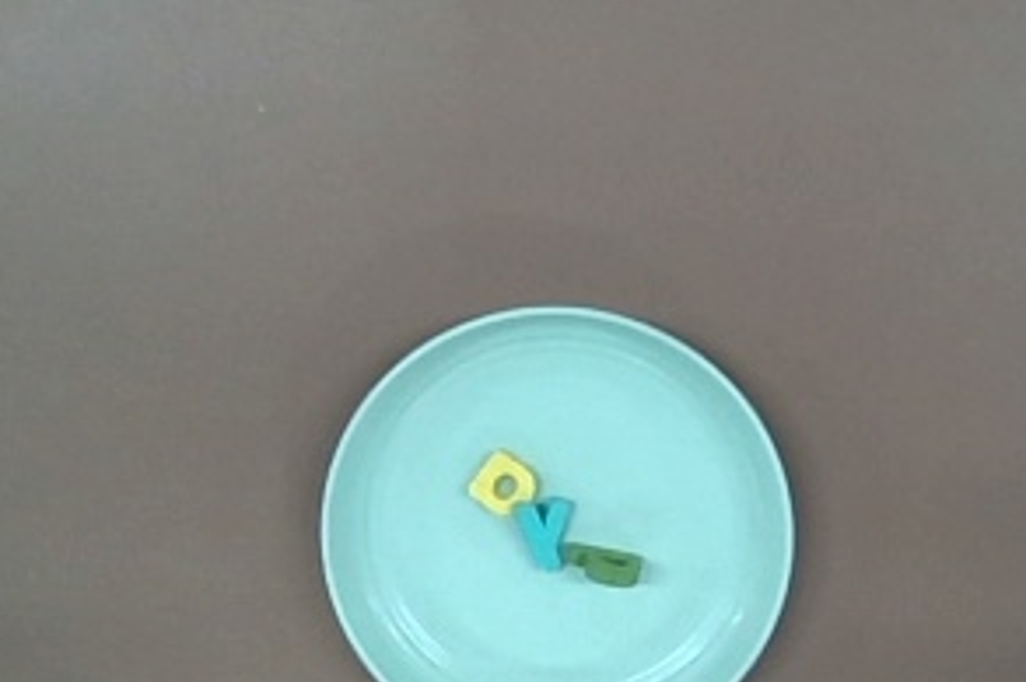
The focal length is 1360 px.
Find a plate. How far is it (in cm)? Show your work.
Position in the image: (558, 669)
Opposite edges: (323, 535), (793, 535)
Span in pixels = 793 − 323 = 470 px
True span ≈ 19.9 cm
Depth = focal length × true span ÷ span in pixels = 1360 × 19.9 ÷ 470 = 57.6 cm
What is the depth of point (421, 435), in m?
0.585
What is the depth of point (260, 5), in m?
0.564
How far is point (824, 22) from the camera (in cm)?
55.6
